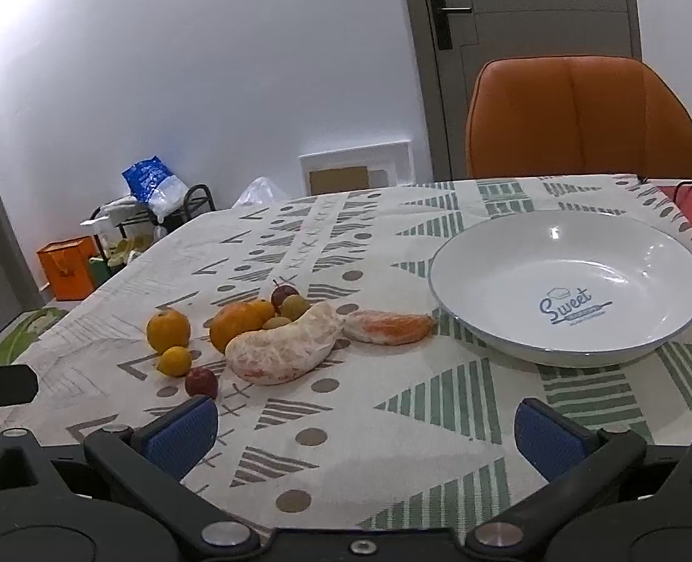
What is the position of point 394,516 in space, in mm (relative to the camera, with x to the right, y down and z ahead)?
(23, 116, 208)

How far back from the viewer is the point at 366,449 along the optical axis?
0.253 metres

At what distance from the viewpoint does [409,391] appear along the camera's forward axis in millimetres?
288

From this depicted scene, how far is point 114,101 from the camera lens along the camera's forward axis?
1.972 metres

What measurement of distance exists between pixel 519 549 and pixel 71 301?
294.2 cm

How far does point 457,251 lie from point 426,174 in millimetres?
1552

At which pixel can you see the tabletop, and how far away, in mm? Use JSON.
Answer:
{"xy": [413, 412], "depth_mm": 271}

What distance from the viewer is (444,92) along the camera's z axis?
5.523ft

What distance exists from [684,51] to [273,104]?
1.593 m

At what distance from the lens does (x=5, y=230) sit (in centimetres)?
225.3

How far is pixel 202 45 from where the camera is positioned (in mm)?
1772

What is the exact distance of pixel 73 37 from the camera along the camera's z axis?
1833mm

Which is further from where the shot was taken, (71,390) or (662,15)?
(662,15)

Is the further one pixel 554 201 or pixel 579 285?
pixel 554 201

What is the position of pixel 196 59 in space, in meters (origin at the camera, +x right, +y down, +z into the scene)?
(-0.662, -0.973, 1.810)

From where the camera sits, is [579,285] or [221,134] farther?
[221,134]

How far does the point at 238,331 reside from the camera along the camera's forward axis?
1.149 ft

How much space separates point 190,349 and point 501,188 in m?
0.432

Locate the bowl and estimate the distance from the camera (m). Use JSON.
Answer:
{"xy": [568, 250], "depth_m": 0.377}
